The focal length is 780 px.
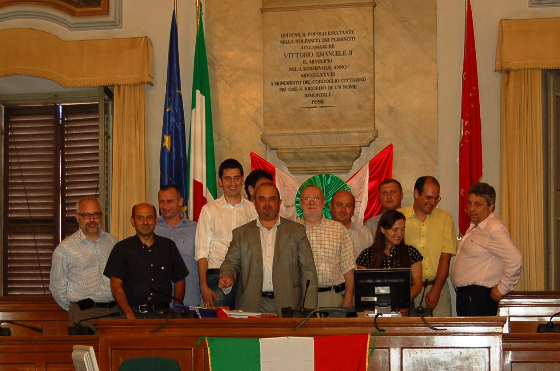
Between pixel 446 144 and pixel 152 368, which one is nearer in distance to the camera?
pixel 152 368

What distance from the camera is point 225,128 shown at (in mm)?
7339

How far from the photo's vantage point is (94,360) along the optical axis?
3.42 m

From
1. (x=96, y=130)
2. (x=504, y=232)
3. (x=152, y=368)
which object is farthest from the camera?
(x=96, y=130)

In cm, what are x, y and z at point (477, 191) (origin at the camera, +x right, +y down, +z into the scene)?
(136, 4, 535)

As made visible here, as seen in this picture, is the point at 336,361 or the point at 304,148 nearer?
the point at 336,361

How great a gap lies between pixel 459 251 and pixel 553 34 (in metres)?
2.54

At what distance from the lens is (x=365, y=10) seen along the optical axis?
716 centimetres

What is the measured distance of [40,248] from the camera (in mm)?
8138

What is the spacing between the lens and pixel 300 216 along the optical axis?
21.5 ft

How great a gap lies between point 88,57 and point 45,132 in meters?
1.24

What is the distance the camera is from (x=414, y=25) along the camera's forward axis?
7.18m

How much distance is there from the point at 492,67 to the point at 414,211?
2.02 meters

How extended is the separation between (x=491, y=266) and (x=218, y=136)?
10.1ft

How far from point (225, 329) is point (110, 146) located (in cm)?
357

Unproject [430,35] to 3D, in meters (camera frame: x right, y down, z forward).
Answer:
(1.39, -1.38, 7.15)

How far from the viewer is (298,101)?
7204 millimetres

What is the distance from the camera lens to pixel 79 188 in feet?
26.8

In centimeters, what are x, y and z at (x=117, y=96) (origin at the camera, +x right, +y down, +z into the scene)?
(-155, -85, 744)

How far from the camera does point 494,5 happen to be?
711 cm

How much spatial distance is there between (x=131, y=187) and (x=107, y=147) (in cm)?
57

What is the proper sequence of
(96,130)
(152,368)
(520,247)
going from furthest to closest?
1. (96,130)
2. (520,247)
3. (152,368)

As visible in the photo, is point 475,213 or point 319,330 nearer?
point 319,330
